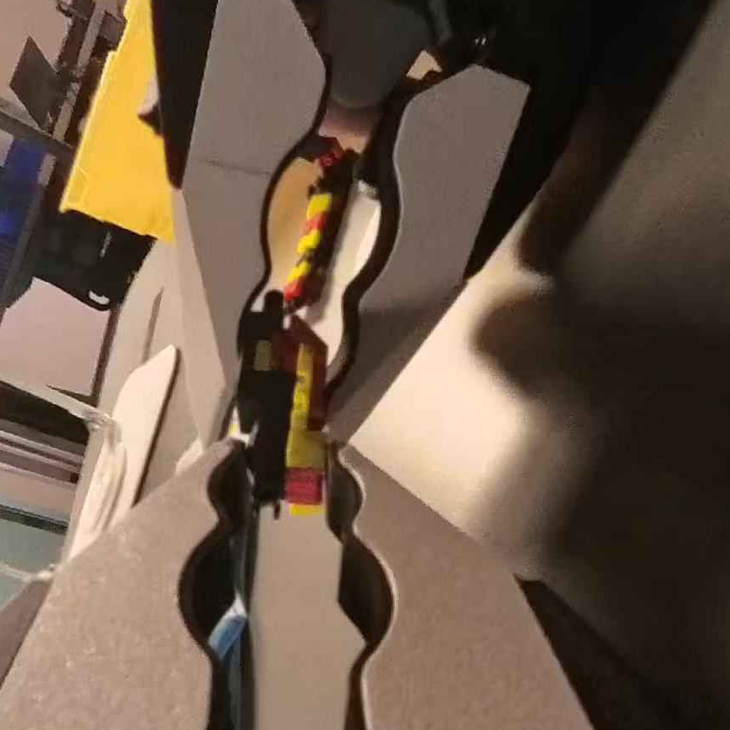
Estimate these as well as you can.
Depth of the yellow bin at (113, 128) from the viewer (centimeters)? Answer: 40.3 centimeters
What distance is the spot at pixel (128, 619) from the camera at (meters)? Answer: 0.080 meters
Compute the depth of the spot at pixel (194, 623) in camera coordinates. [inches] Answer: 3.3 inches
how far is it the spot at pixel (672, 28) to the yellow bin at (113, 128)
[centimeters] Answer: 30.4 centimeters
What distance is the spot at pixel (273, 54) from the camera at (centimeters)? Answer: 15.6 centimeters
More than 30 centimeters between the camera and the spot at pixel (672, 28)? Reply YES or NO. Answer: NO
